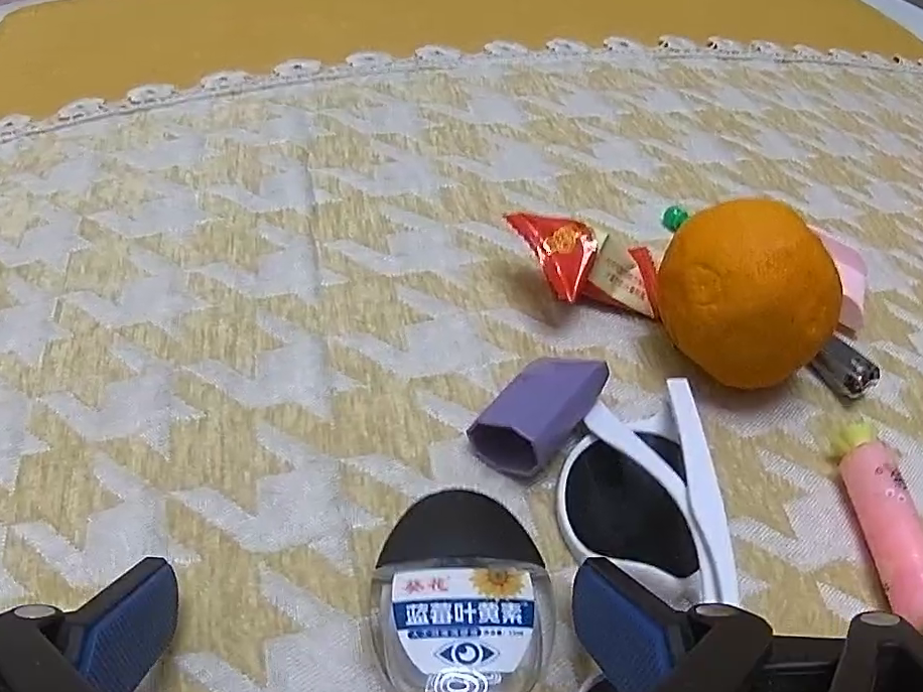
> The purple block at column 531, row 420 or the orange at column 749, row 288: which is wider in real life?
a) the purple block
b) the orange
b
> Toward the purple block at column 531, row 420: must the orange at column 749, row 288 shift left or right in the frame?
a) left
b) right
a
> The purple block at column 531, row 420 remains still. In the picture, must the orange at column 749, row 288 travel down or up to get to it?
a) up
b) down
b
